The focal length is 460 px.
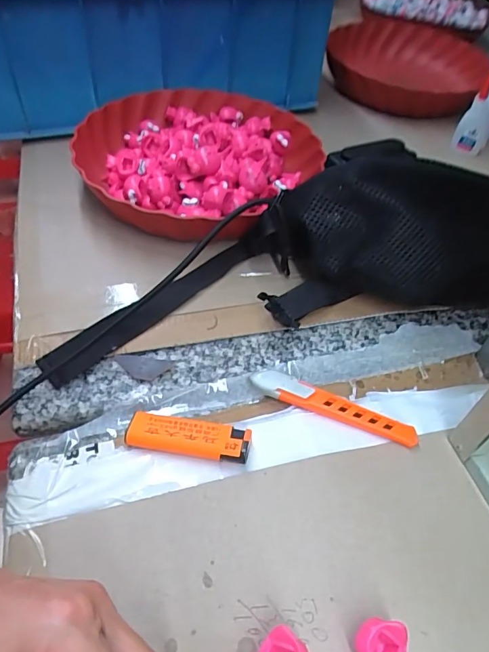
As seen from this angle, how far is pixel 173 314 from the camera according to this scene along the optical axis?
0.38 meters

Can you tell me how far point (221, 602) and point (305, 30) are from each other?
620mm

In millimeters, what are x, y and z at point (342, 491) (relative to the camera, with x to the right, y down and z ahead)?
(62, 105, 294)

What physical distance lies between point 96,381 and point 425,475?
23.8 cm

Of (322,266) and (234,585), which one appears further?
(322,266)

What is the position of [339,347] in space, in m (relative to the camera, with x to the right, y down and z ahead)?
(0.078, 0.018, 0.379)

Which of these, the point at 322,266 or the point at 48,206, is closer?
the point at 322,266

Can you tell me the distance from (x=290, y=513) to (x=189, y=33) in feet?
1.83

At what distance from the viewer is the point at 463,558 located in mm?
277

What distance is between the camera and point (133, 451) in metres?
0.30

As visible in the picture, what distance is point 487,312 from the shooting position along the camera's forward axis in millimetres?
419

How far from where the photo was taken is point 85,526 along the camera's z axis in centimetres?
27.1

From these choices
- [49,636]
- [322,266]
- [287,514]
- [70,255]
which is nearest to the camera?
[49,636]

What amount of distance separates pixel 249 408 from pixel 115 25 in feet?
1.37

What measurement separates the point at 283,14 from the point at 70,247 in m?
0.38

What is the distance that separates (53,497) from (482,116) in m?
0.61

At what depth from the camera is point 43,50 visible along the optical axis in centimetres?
46.2

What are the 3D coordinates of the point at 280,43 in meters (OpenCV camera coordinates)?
(0.047, -0.364, 0.598)

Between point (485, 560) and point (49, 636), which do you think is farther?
point (485, 560)

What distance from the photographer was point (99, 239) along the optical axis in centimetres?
43.0

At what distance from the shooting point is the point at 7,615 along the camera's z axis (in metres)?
0.18

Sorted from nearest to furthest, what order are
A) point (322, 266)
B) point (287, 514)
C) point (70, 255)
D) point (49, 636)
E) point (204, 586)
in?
point (49, 636), point (204, 586), point (287, 514), point (322, 266), point (70, 255)

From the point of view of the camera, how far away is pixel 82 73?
1.603ft
